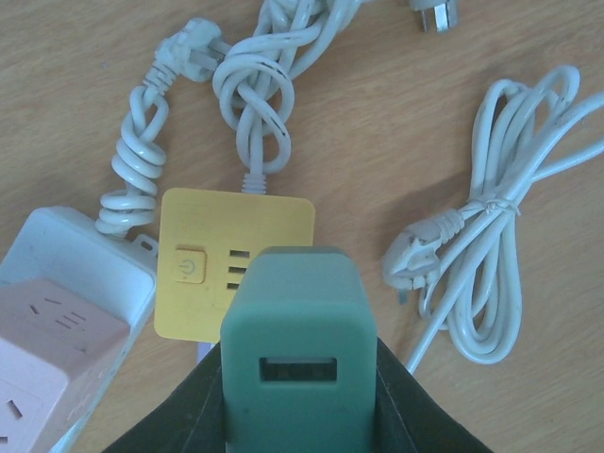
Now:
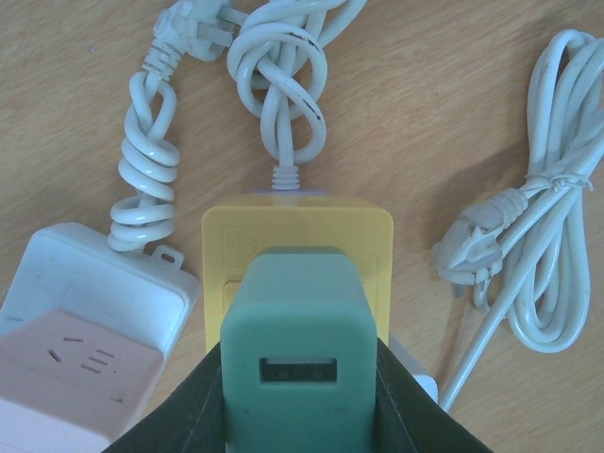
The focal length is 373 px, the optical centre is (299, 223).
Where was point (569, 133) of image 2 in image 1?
[505, 165]
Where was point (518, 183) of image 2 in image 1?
[459, 206]
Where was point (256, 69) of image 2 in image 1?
[236, 91]
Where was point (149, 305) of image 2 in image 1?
[123, 281]
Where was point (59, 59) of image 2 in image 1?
[76, 72]
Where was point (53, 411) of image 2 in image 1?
[25, 346]
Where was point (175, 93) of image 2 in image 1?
[167, 106]
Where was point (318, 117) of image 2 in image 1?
[283, 134]
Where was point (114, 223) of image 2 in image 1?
[103, 208]
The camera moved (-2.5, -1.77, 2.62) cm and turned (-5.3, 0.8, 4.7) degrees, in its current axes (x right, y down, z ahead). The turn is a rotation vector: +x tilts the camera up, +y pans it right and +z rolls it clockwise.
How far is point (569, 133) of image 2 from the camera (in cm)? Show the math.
In image 1: (505, 165)
Lens distortion: small
With the camera's turn undone = (505, 165) rotated by (5.3, -0.8, -4.7) degrees = (496, 113)
Shift in x = 496 - 569 = -73 px
Pixels from centre = 496 - 299 = 197 px
Depth = (focal length × move right - pixels from centre × move ahead) / shift = (373 × (-2.5) - 197 × 2.62) / (-73) = (-932.5 - 516.14) / (-73) = -1448.64 / (-73) = 19.8 cm
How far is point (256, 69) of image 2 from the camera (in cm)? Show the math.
In image 1: (236, 91)
Lens distortion: small
With the camera's turn undone = (236, 91) rotated by (5.3, -0.8, -4.7) degrees = (216, 57)
Shift in x = 216 - 256 = -40 px
Pixels from centre = 216 - 299 = -83 px
Depth = (focal length × move right - pixels from centre × move ahead) / shift = (373 × (-2.5) - (-83) × 2.62) / (-40) = (-932.5 - (-217.46)) / (-40) = -715.04 / (-40) = 17.9 cm
